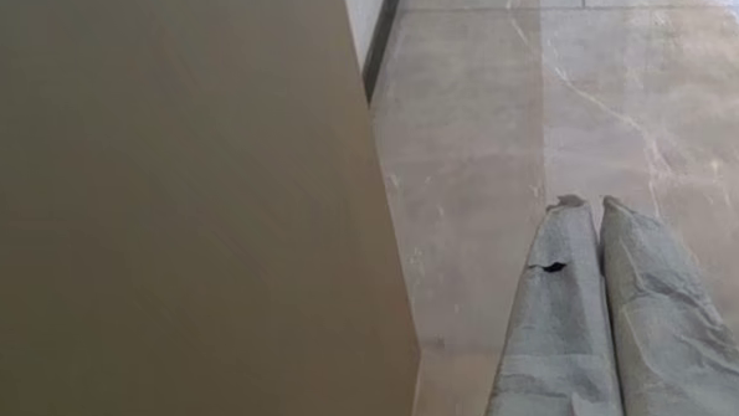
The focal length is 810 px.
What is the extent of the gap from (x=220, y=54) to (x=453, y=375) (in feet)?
2.235

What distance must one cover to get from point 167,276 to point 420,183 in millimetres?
952

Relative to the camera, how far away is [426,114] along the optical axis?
1351mm

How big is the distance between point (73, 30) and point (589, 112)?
3.751 feet

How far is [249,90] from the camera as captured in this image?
0.361 meters

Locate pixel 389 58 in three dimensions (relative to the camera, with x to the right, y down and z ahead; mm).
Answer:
(43, -265, 1495)

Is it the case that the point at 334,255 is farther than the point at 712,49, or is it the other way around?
the point at 712,49

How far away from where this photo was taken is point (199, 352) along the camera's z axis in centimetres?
30.1

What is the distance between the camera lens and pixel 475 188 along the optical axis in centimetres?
119.2

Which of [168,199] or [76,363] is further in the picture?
[168,199]

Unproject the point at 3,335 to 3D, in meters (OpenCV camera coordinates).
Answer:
(-0.082, 0.030, 0.203)

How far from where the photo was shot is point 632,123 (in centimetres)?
125.1

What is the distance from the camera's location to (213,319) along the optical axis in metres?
0.315

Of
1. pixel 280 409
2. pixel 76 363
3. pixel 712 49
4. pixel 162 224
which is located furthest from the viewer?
pixel 712 49

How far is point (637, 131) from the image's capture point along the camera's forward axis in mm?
1232

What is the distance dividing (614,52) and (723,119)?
0.260 meters

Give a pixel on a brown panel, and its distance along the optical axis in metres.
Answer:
(39,245), 0.218 metres

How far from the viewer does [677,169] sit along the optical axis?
3.779ft
